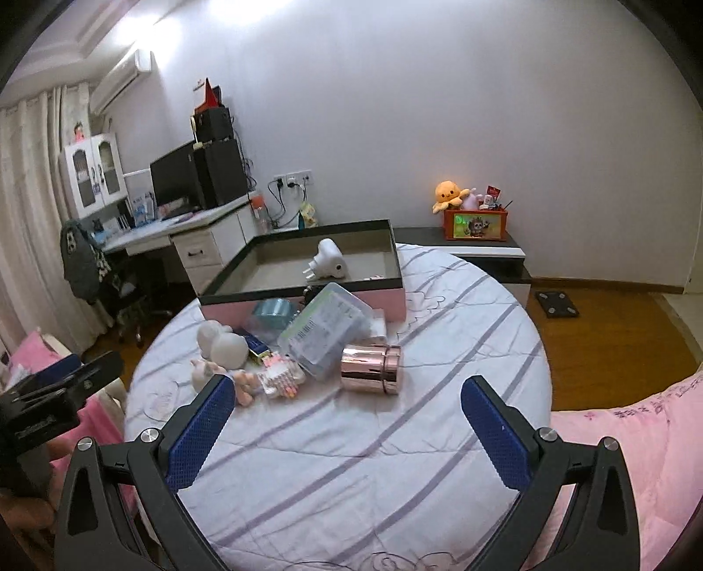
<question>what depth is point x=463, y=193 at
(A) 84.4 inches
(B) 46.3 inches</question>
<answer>B</answer>
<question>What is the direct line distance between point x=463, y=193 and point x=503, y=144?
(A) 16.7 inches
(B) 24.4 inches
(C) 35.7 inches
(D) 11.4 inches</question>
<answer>A</answer>
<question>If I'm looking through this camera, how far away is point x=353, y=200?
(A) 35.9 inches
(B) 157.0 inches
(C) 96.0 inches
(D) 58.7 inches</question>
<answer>D</answer>
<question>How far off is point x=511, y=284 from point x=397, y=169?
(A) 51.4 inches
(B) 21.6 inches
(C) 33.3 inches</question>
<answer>C</answer>
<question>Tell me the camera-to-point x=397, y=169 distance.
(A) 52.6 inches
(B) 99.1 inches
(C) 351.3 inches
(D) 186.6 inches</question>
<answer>A</answer>
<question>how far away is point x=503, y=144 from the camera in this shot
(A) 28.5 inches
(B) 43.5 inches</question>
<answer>B</answer>
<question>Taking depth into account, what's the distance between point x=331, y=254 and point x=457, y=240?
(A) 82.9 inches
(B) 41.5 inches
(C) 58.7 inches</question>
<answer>B</answer>
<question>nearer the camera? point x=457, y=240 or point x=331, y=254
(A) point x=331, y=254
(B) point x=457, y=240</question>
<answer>A</answer>
